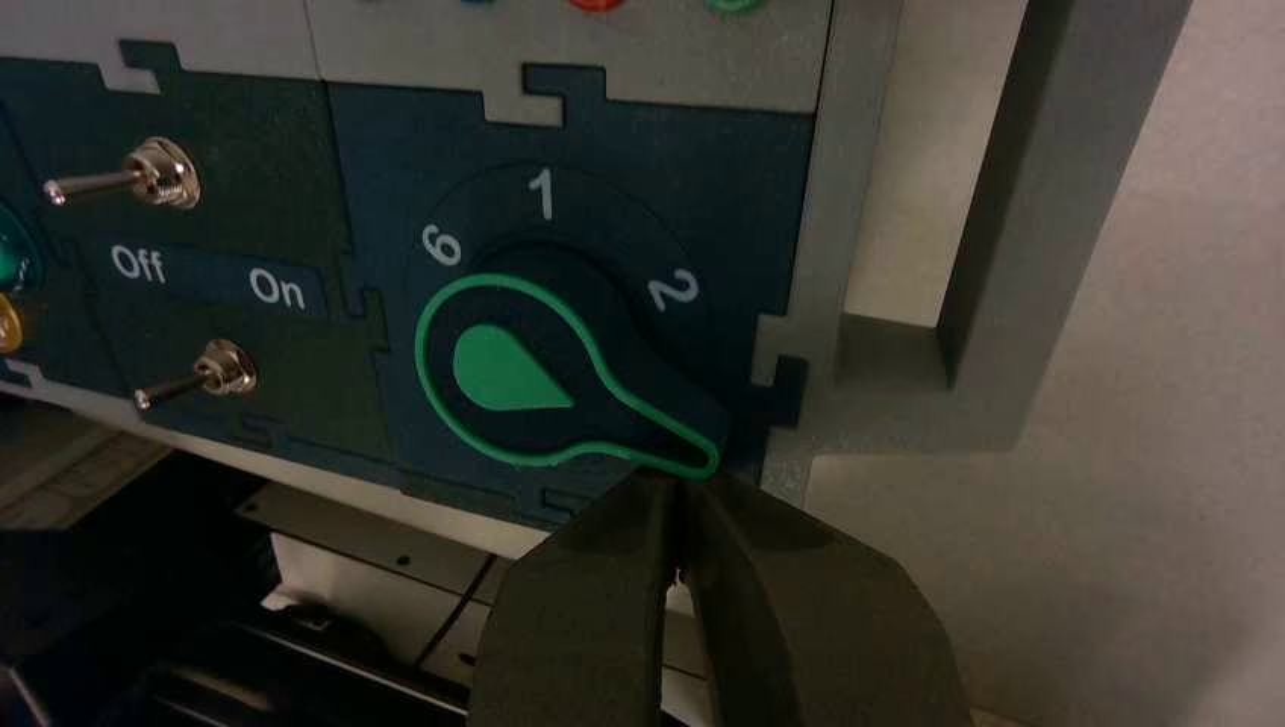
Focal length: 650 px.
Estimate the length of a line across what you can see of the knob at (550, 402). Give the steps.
Physical span ≈ 4.1 cm
Edges: (490, 455), (636, 328)
Span in the image = √((636 − 490)² + (455 − 328)²) = 194 px
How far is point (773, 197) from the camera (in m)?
0.117
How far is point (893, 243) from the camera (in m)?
0.197
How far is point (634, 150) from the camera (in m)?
0.120
